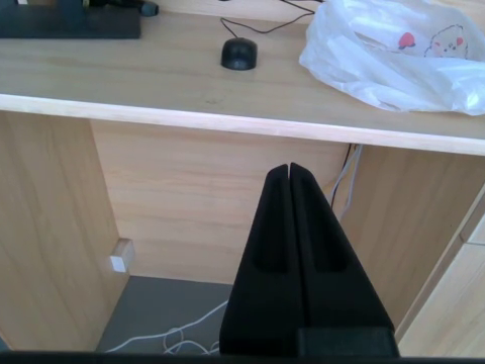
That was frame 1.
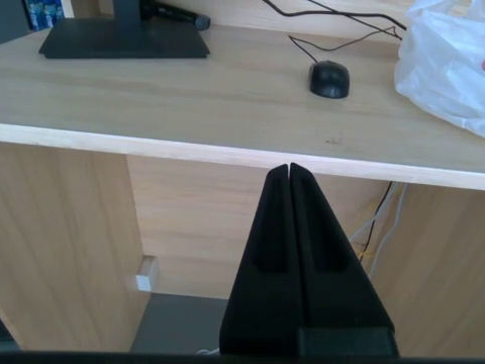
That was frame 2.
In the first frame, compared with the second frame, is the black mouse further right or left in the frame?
left
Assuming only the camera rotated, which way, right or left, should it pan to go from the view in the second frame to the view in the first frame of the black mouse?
right
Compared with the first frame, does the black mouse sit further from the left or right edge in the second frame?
left
